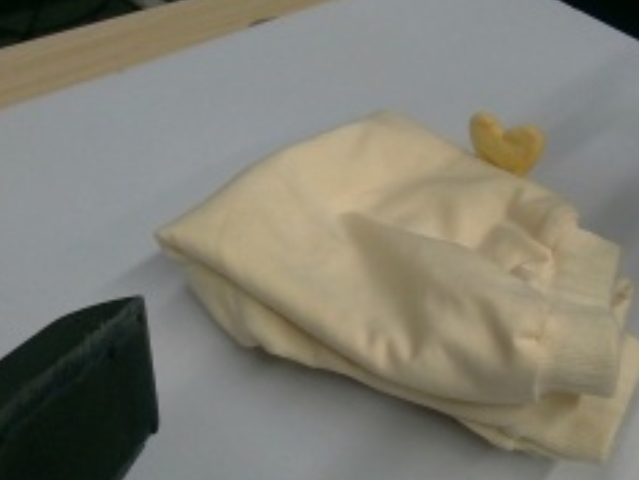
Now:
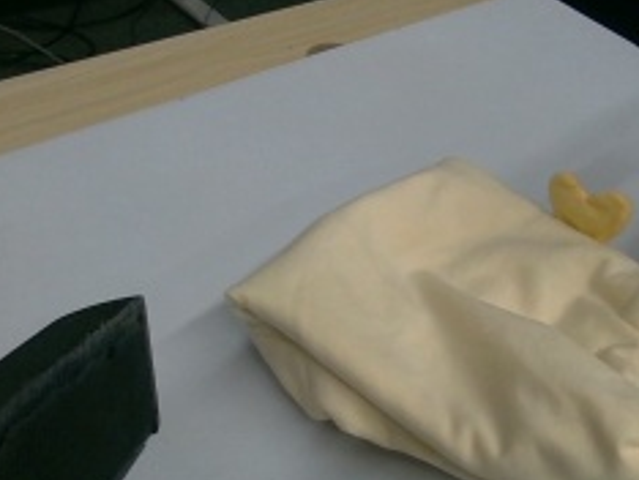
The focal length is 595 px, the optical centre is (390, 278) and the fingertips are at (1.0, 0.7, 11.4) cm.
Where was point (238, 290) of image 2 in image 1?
[166, 230]
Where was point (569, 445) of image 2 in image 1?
[471, 343]
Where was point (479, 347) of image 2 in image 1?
[394, 268]
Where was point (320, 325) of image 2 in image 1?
[245, 258]
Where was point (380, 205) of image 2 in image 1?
[308, 154]
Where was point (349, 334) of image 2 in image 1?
[272, 264]
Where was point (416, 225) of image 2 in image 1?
[343, 171]
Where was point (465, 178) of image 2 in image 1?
[391, 127]
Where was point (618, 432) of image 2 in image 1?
[513, 325]
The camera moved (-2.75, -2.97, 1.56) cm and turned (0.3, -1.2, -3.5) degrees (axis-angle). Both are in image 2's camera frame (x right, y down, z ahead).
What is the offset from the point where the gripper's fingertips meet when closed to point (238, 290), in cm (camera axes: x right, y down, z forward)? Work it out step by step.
Match in image 1: (166, 230)
Lens distortion: small
Without the rotation = (166, 230) rotated by (-0.3, 1.2, 3.5) degrees = (183, 220)
Shift in y = 220 - 290 = -70 px
Pixels from centre = 220 - 278 = -58 px
Depth = (focal length * move down - pixels from centre * move ahead) / shift = (595 * (-2.97) - (-58) * 1.56) / (-70) = (-1767.15 - (-90.48)) / (-70) = -1676.67 / (-70) = 24.0 cm
Right of the camera = (x - centre x) * depth / focal length = (238 - 390) * 24.0 / 595 = -6.1 cm
Down from the camera = (y - centre y) * depth / focal length = (290 - 278) * 24.0 / 595 = 0.5 cm
From the fingertips = (right, down, depth) - fingertips = (-6.1, 0.5, 24.0) - (1.0, 0.7, 11.4) = (-7.1, -0.2, 12.6) cm
Would the fingertips close on that exact spot? no
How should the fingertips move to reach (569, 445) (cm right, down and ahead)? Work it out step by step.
Match in image 1: (471, 343)
Lens distortion: small
Without the rotation = (471, 343) rotated by (-0.3, 1.2, 3.5) degrees = (480, 352)
Shift in y = 352 - 445 = -93 px
Pixels from centre = 352 - 278 = 74 px
Depth = (focal length * move down - pixels from centre * move ahead) / shift = (595 * (-2.97) - 74 * 1.56) / (-93) = (-1767.15 - 115.44) / (-93) = -1882.59 / (-93) = 20.2 cm
Right of the camera = (x - centre x) * depth / focal length = (569 - 390) * 20.2 / 595 = 6.1 cm
Down from the camera = (y - centre y) * depth / focal length = (445 - 278) * 20.2 / 595 = 5.7 cm
From the fingertips = (right, down, depth) - fingertips = (6.1, 5.7, 20.2) - (1.0, 0.7, 11.4) = (5.1, 5.0, 8.8) cm
Would the fingertips close on that exact spot? no
